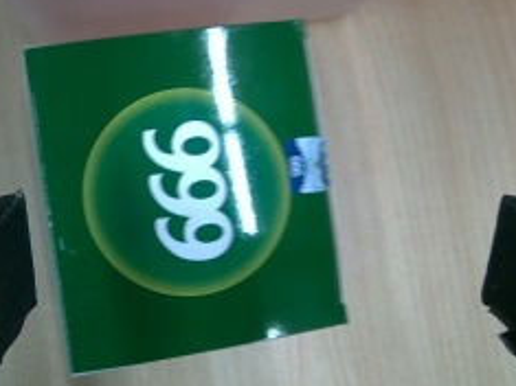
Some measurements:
How wide should I open the fingers to get around the small blue label, in cm?
=> 1 centimetre
I'm about to grab the green box. How wide is it?
1. 7 centimetres
2. 11 centimetres
3. 24 centimetres
4. 16 centimetres
=> 1. 7 centimetres
the depth at the green box?
1. 13 centimetres
2. 22 centimetres
=> 1. 13 centimetres
